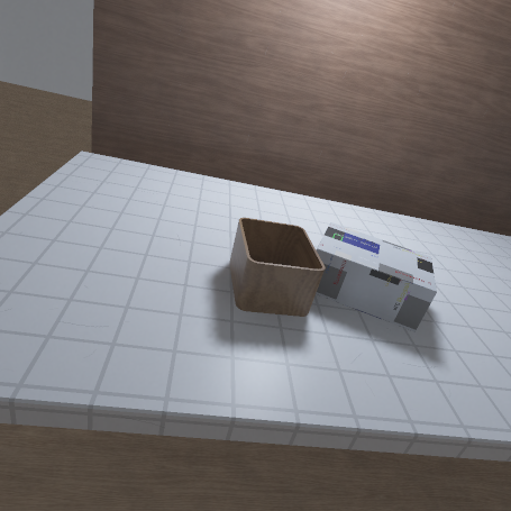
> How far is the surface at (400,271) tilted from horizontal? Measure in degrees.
About 0 deg
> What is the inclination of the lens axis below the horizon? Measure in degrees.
About 28 deg
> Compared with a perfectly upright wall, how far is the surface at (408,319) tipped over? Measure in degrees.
About 0 deg
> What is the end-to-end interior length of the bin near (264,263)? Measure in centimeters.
About 11.2 cm
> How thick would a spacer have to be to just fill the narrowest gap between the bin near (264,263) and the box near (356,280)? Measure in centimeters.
About 0.4 cm
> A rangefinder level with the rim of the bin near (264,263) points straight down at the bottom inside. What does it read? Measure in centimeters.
About 6.3 cm
